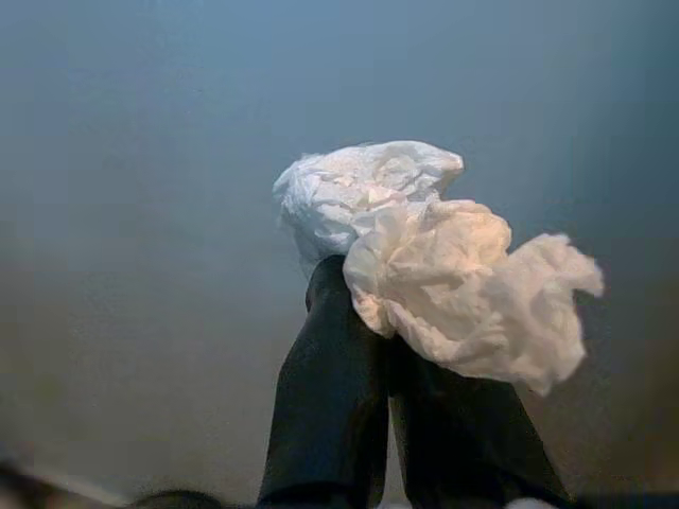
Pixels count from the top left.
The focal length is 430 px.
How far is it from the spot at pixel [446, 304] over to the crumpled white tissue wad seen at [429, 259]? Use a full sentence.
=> Between the spot at pixel [446, 304] and the crumpled white tissue wad seen at [429, 259], the distance is 7 mm.
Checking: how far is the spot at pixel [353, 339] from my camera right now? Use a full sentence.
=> The scene depth at the spot at pixel [353, 339] is 64 mm.
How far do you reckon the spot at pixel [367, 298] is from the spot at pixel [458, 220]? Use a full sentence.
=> The distance separating the spot at pixel [367, 298] and the spot at pixel [458, 220] is roughly 20 mm.
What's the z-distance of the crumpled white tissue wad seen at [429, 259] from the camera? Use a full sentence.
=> The crumpled white tissue wad seen at [429, 259] appears at a camera distance of 65 mm.
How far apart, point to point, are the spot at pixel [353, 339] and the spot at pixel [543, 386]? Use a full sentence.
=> The distance separating the spot at pixel [353, 339] and the spot at pixel [543, 386] is roughly 28 mm.
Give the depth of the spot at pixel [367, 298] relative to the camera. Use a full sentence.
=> From where the picture was taken, the spot at pixel [367, 298] is about 70 mm away.
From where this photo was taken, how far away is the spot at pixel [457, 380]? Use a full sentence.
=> The spot at pixel [457, 380] lies at roughly 62 mm from the camera.
